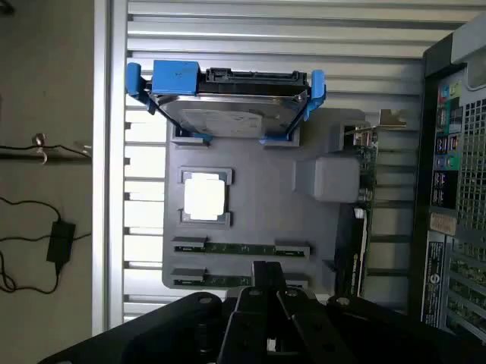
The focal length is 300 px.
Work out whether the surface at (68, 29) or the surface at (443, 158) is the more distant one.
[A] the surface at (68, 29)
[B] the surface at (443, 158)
A
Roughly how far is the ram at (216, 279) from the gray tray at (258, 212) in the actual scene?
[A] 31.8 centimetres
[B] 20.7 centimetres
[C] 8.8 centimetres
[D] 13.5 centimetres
C
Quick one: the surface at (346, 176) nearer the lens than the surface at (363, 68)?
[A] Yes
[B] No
A
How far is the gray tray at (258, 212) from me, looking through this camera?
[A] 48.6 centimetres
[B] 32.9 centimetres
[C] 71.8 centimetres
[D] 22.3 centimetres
B
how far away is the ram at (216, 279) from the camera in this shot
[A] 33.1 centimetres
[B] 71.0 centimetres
A
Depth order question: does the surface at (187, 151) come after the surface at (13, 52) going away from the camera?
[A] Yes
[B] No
B
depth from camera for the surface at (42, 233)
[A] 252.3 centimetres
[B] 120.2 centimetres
B
